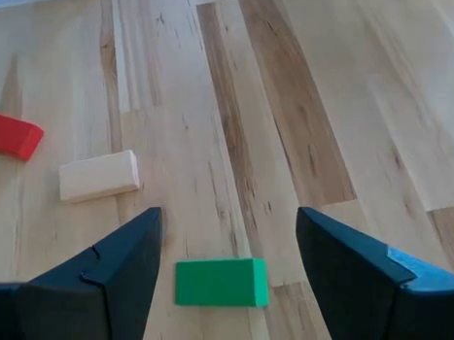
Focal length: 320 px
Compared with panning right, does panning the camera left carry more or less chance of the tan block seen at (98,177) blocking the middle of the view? more
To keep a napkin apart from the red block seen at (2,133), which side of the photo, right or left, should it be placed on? right
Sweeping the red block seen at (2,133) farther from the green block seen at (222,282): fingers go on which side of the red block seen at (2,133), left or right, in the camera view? right
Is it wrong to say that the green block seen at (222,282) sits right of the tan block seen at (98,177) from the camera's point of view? no
